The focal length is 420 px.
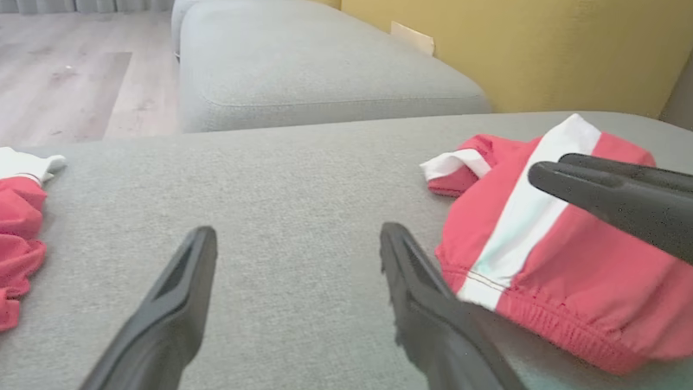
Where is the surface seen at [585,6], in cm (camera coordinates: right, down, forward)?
(38.1, -30.3, 71.6)

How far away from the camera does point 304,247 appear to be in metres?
0.287

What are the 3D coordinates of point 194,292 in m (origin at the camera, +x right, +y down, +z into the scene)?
(-0.030, 0.019, 0.079)

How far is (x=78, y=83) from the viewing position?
5.524 ft

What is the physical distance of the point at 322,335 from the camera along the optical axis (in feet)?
0.763

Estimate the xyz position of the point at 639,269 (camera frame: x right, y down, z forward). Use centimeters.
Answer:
(15.8, 4.0, 24.3)

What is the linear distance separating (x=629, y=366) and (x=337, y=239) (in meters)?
0.175

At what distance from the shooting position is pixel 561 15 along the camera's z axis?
74.1 cm

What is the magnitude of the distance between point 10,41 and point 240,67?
7.899 ft

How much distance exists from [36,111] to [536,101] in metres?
1.578

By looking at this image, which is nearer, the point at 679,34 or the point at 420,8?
the point at 679,34

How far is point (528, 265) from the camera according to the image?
245 mm

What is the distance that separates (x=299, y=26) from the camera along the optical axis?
106.5 cm

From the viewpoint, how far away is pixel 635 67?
0.782m

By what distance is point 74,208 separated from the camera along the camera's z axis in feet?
0.985

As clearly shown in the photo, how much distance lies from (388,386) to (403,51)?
86.2cm

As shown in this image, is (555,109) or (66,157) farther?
(555,109)

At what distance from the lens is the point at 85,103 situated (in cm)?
150.8

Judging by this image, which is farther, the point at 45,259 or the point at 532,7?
the point at 532,7

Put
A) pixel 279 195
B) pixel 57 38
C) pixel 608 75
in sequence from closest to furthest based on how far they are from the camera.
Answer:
1. pixel 279 195
2. pixel 608 75
3. pixel 57 38

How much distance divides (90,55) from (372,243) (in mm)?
2361

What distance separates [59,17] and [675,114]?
3643 millimetres

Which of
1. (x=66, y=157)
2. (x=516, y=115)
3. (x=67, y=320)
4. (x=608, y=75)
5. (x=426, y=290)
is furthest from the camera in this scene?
(x=608, y=75)
